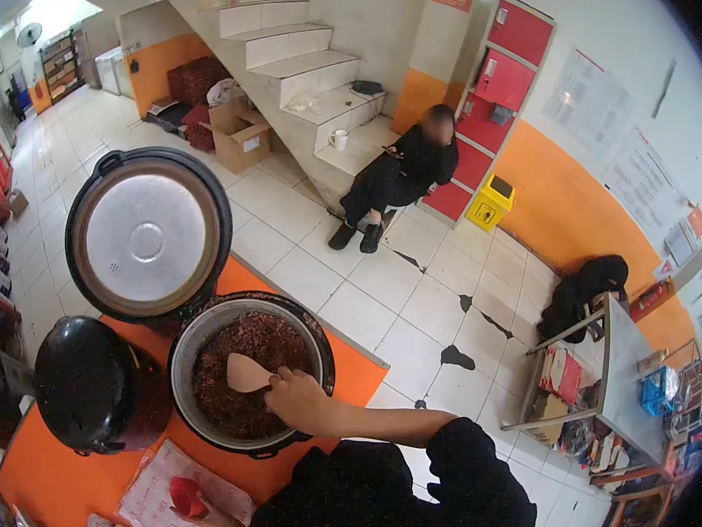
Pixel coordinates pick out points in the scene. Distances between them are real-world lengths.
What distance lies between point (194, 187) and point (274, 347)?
294 millimetres

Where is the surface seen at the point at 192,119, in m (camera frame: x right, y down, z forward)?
(-1.365, -1.284, 1.889)

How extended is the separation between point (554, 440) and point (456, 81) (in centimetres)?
245.2

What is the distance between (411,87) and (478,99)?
403 millimetres

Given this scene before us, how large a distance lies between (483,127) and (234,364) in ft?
5.678

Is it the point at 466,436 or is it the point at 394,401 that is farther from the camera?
the point at 394,401

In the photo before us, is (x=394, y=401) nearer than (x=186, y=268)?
No

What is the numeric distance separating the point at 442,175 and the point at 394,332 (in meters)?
0.988

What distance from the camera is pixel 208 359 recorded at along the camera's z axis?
42.2cm

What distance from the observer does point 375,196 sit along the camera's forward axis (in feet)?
5.300

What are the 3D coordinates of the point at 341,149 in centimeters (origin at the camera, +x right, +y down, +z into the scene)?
(-5.5, -74.5, 169.1)

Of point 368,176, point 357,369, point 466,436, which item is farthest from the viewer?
point 368,176

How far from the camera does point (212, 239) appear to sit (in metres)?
0.390

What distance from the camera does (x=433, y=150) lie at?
144.6 cm

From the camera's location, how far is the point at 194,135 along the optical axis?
1936 mm

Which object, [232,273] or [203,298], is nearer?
[203,298]

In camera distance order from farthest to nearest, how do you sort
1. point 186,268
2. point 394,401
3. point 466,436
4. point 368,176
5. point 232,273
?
point 368,176 → point 394,401 → point 232,273 → point 186,268 → point 466,436

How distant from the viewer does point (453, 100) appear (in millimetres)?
1504

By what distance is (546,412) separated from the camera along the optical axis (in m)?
1.182

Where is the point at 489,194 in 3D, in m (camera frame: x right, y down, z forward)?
(1.077, -0.525, 1.892)

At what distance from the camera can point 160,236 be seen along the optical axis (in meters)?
0.329

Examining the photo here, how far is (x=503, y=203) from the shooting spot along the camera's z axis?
1.950m

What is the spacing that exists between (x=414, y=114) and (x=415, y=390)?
1.609m
